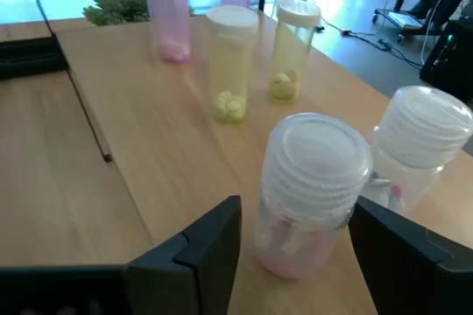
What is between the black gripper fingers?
A translucent bottle with a pinkish lower part is between the gripper fingers.
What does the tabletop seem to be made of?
The tabletop seems to be made of wood or a wood-look laminate.
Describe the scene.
Several translucent bottles with ridged screw caps stand on a wooden table, some tinted pink and some yellow. Black gripper fingers reach in from the bottom, around the nearest bottle. A grey floor and some dark equipment with cables are visible in the background.
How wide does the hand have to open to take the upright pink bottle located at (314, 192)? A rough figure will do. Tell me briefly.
The true width of the upright pink bottle located at (314, 192) is 0.03 m.
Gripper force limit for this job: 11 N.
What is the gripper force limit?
11 N
